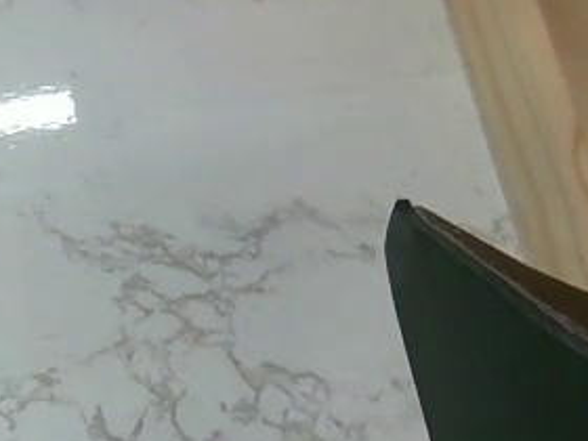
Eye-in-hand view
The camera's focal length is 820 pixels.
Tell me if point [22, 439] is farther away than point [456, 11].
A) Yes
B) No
B) No
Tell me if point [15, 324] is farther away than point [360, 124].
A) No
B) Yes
A) No
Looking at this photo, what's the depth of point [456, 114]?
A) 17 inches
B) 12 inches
A) 17 inches
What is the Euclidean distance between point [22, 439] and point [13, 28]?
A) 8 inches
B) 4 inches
A) 8 inches
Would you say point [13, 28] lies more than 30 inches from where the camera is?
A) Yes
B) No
B) No
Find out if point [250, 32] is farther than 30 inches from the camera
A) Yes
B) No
B) No
